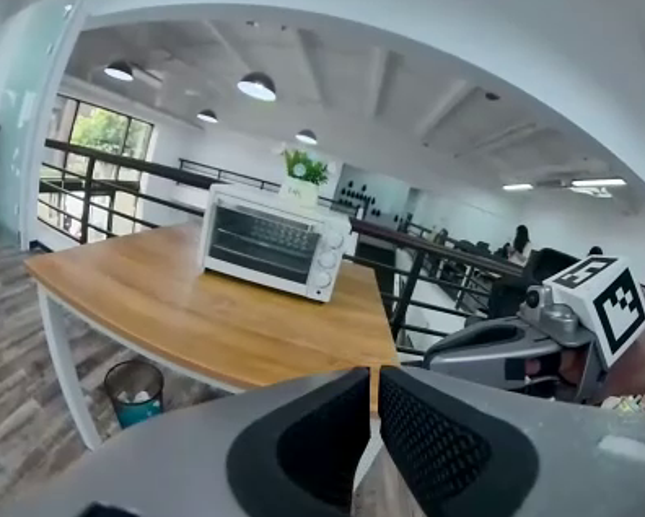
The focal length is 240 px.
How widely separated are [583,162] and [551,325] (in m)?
5.491

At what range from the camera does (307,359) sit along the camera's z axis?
0.541 meters

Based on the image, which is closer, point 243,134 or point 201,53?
point 201,53

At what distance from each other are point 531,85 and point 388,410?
204.8cm

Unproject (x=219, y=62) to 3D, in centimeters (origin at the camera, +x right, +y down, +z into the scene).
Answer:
(-229.0, -384.8, 413.0)

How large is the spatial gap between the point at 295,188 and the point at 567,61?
7.429 ft

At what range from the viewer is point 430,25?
3.561 ft

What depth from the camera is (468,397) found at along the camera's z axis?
0.227 feet

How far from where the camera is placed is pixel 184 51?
3794 mm

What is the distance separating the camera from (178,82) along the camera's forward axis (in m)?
4.444

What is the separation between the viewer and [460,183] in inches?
222.11

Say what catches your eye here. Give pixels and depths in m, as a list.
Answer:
- toaster oven (276, 245): 0.762 m

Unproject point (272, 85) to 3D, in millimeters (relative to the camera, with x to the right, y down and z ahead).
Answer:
(-774, -2324, 2969)

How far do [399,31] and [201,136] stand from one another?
21.042 feet

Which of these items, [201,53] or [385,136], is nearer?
[201,53]

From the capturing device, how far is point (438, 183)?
5.773 metres

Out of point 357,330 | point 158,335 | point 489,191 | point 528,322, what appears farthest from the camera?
point 489,191

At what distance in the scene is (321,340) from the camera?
24.47 inches
